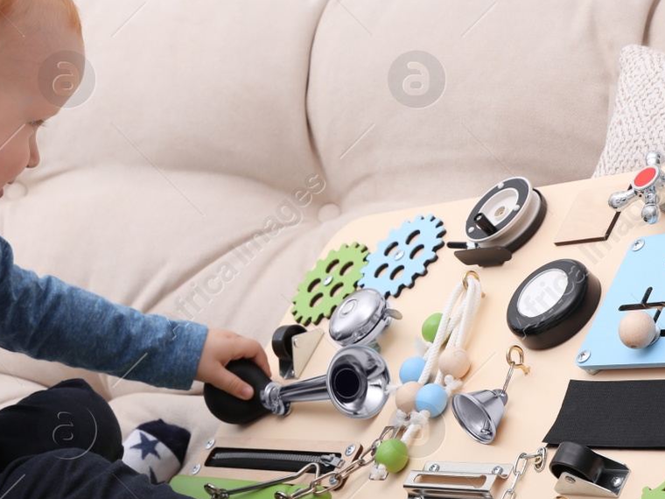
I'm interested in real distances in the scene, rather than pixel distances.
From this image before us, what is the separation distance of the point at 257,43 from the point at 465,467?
2.13 feet

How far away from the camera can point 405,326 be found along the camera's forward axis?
40.5 inches

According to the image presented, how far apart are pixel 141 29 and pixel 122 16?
5 cm

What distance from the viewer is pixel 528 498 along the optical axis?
0.80 meters

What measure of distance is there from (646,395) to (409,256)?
34 centimetres

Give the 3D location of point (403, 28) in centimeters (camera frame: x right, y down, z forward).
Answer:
(8, -25, 125)

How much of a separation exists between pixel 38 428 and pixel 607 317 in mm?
513

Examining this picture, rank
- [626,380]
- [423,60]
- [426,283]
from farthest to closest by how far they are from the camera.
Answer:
1. [423,60]
2. [426,283]
3. [626,380]

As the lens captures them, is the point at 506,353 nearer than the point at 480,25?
Yes

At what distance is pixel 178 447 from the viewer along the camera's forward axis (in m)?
1.07

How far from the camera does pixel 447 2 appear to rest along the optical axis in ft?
4.10

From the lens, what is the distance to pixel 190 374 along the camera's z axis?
42.9 inches

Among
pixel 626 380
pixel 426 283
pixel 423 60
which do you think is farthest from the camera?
pixel 423 60

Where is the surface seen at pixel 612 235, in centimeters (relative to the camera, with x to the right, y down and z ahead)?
(23, -1, 94)

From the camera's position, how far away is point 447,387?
3.03 ft

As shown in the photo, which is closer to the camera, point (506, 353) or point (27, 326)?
point (506, 353)

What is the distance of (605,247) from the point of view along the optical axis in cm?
93

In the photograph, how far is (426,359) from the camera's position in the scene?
952 millimetres

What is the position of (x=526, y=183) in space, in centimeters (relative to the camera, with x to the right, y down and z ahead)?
(17, -6, 102)

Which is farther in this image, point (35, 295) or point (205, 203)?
point (205, 203)

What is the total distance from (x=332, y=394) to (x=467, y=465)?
168mm

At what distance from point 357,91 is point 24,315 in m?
0.45

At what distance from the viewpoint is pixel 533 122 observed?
116 cm
